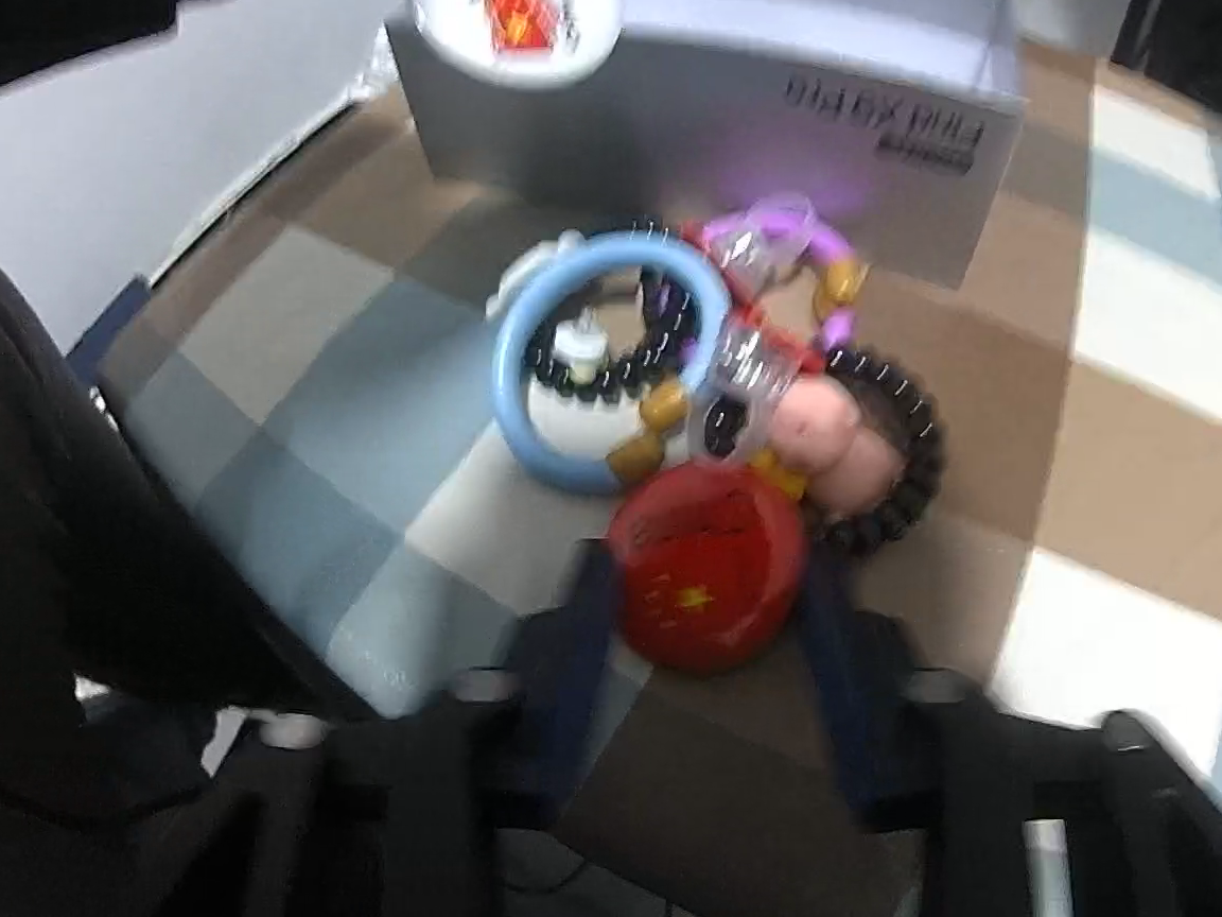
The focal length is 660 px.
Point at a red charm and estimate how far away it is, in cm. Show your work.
Position in the image: (708, 542)
Edge pixels: (694, 462), (727, 668)
Apparent span = √((727 - 694)² + (668 - 462)²) = 209 px
Real span ≈ 4.1 cm
Distance = focal length × real span / apparent span = 660 × 4.1 / 209 = 12.9 cm
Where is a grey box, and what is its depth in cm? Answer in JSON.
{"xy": [838, 72], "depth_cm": 13.6}
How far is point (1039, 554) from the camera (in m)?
0.131
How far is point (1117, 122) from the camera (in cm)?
23.7
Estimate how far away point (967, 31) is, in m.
0.193
